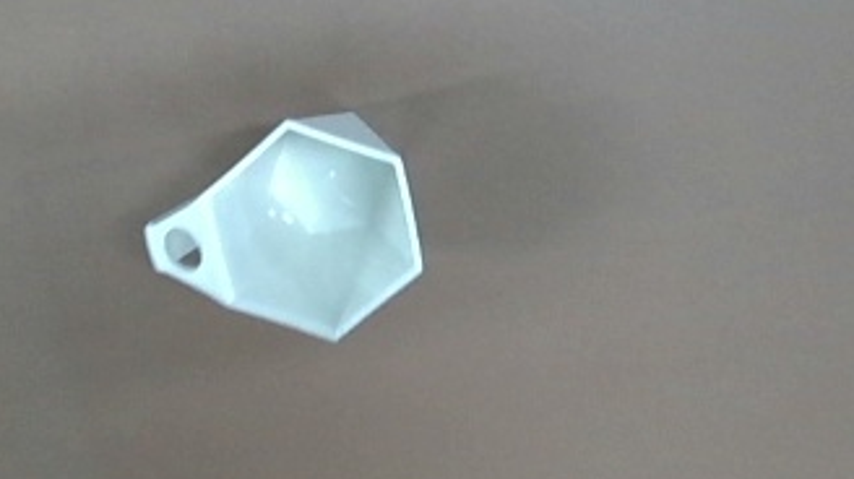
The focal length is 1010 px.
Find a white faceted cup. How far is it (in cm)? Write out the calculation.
Position in the image: (324, 232)
Endpoints: (219, 300), (400, 163)
Size in pixels = √((400 − 219)² + (300 − 163)²) = 227 px
Physical size ≈ 9.6 cm
Distance from the camera = focal length × physical size ÷ size in pixels = 1010 × 9.6 ÷ 227 = 42.7 cm
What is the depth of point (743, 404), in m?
0.50
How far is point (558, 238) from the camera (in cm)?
47.9
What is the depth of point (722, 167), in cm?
46.9
